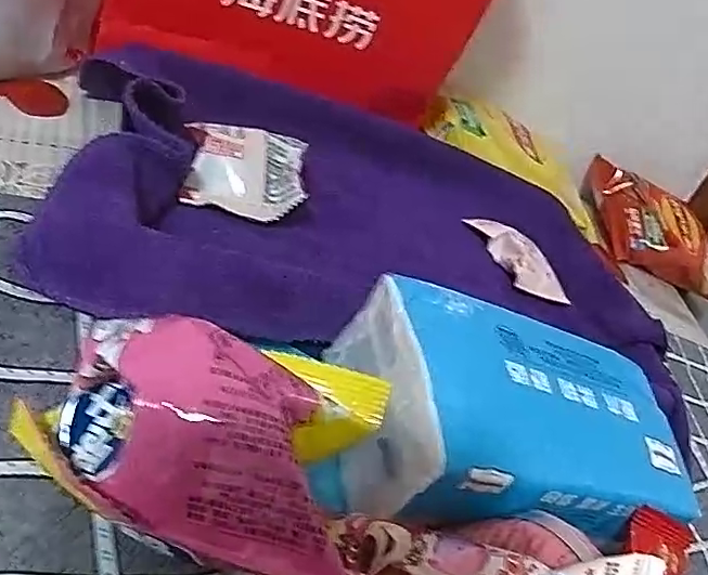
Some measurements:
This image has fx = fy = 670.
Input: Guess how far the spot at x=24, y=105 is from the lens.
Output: 34.0 cm
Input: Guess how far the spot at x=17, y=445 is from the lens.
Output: 18.3 cm
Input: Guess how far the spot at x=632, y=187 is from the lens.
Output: 64.5 cm
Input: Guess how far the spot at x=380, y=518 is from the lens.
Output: 21.3 cm
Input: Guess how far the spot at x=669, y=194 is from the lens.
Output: 69.9 cm
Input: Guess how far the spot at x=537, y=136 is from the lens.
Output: 59.7 cm
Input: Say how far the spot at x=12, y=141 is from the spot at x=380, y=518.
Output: 25.6 cm
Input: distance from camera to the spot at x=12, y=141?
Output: 30.7 cm
